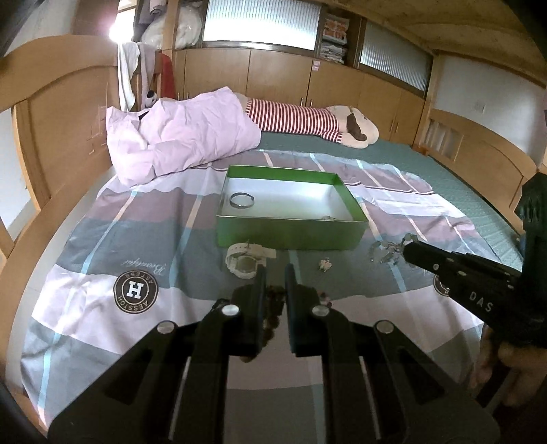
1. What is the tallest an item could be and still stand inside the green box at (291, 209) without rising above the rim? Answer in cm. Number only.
6.9
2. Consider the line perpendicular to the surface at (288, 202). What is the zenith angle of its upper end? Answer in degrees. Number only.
3
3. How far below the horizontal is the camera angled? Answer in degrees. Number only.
39
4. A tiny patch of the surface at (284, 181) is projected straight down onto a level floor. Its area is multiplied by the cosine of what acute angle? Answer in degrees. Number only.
82
